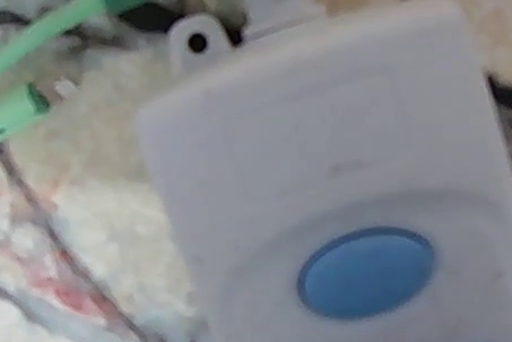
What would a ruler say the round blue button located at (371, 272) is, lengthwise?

2.0 cm

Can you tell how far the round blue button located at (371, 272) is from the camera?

11.0 cm

